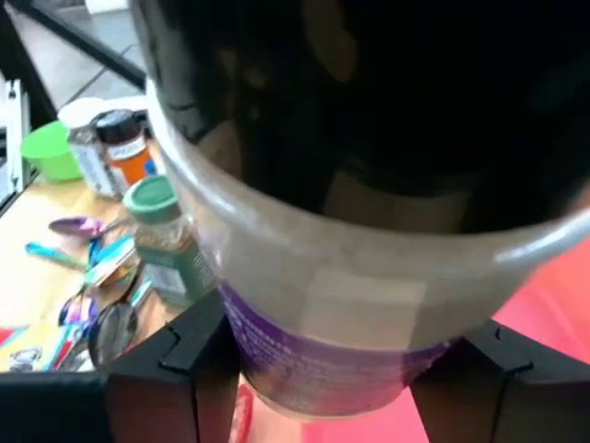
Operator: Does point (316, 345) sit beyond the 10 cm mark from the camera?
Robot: No.
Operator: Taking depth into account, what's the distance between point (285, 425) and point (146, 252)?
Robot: Roughly 14.4 cm.
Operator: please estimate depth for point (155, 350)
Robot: Roughly 6.4 cm.
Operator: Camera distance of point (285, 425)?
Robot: Roughly 23.9 cm.
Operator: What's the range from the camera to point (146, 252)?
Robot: Roughly 27.2 cm.
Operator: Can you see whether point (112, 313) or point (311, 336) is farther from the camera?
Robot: Point (112, 313).
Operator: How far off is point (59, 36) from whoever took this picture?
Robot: Roughly 49.3 cm.
